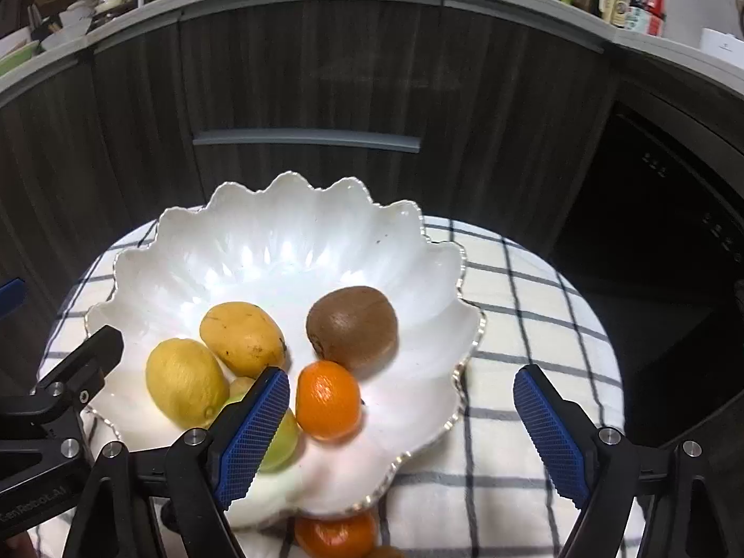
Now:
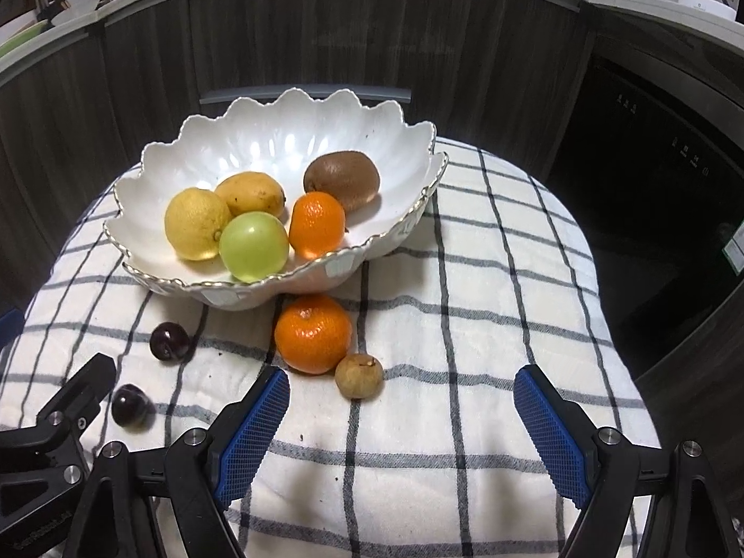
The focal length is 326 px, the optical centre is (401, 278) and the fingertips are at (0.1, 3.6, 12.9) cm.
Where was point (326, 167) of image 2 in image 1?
[334, 323]
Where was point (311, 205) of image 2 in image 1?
[321, 388]
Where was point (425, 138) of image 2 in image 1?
[452, 268]
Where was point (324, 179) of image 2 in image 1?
[332, 339]
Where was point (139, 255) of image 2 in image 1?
[119, 414]
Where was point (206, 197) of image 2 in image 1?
[187, 364]
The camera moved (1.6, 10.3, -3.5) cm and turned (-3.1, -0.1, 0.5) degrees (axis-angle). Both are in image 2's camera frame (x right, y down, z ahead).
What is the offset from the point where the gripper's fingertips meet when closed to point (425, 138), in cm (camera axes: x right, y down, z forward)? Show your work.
Same point in image 1: (452, 268)
Lens distortion: too large to triangulate
Depth ≈ 26.7 cm
Right of the camera ≈ 2.1 cm
Down from the camera ≈ -12.3 cm
From the fingertips = (right, down, depth) − fingertips = (2.1, -12.3, 26.7) − (0.1, 3.6, 12.9) = (2.0, -15.9, 13.8) cm
Between the fingers? no
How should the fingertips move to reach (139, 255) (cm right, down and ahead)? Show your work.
Same point in image 1: (119, 414)
Lens distortion: too large to triangulate
Depth ≈ 17.5 cm
Right of the camera ≈ -18.5 cm
Down from the camera ≈ -1.6 cm
From the fingertips = (right, down, depth) − fingertips = (-18.5, -1.6, 17.5) − (0.1, 3.6, 12.9) = (-18.6, -5.2, 4.6) cm
Between the fingers? no
